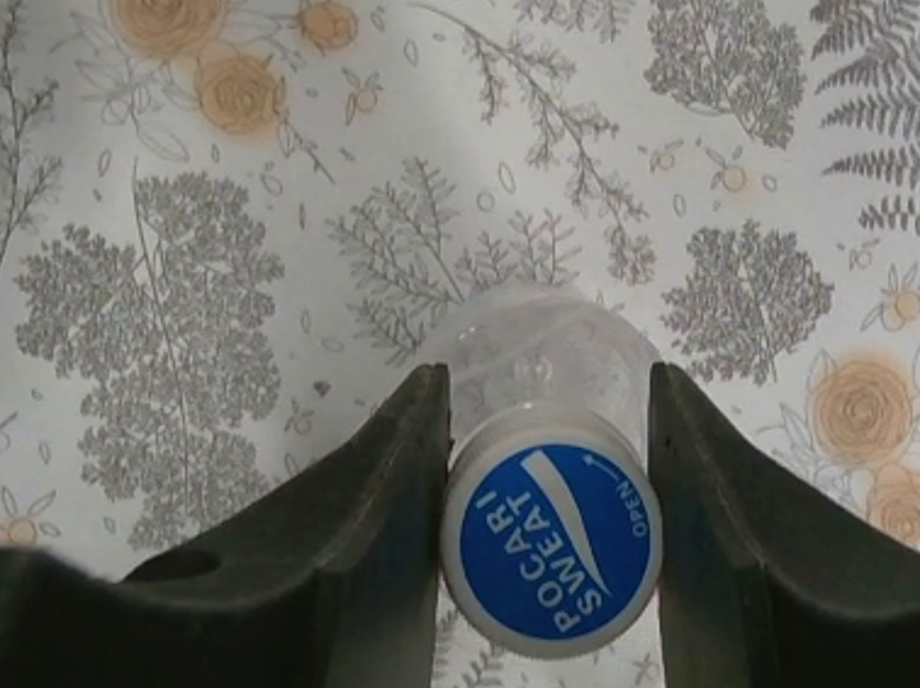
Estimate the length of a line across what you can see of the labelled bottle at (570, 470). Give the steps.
Real size ≈ 2.5 cm
Opposite edges: (450, 472), (643, 470)
Size in the image = sqrt((643 - 450)^2 + (472 - 470)^2) = 193 px
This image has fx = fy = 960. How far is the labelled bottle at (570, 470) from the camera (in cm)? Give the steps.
Distance = focal length * real size / size in the image = 960 * 2.5 / 193 = 12.4 cm
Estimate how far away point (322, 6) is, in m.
0.34
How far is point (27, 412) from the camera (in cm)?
32.1
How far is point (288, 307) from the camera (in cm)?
33.2
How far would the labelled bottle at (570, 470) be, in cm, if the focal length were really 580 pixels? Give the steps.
Distance = focal length * real size / size in the image = 580 * 2.5 / 193 = 7.5 cm
